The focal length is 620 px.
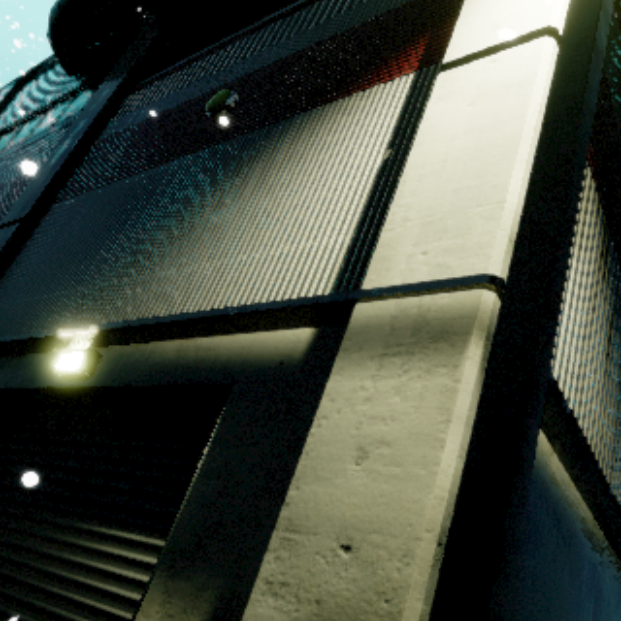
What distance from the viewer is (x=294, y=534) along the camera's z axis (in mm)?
3281

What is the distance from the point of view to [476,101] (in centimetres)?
493

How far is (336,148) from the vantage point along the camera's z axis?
6147 millimetres

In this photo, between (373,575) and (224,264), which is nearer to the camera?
(373,575)

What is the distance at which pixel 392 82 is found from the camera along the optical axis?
6339 millimetres

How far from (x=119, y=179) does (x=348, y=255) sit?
5346 millimetres

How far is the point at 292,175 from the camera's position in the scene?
631 cm

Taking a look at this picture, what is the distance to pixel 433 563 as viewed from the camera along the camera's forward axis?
9.27 feet

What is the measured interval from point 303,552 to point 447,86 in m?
3.93

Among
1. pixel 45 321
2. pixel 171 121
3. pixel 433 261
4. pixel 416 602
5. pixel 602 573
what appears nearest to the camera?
pixel 416 602

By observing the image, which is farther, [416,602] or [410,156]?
[410,156]

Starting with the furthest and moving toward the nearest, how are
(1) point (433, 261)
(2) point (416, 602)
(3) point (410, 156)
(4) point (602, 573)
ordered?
1. (4) point (602, 573)
2. (3) point (410, 156)
3. (1) point (433, 261)
4. (2) point (416, 602)

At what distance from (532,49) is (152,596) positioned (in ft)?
15.8

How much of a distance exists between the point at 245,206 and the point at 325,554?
4129mm

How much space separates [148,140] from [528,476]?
855 cm

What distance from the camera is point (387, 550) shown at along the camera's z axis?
2923 millimetres

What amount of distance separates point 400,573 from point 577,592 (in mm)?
3375

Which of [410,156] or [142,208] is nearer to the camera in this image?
[410,156]

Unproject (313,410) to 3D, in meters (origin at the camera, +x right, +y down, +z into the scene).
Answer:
(0.02, 0.68, 4.10)

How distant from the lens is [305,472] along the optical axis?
3.51 meters

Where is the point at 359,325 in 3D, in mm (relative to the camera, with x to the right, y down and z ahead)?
(322, 110, 4057)

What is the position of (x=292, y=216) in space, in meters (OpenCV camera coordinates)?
(-0.17, -0.84, 5.82)

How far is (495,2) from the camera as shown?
5723mm
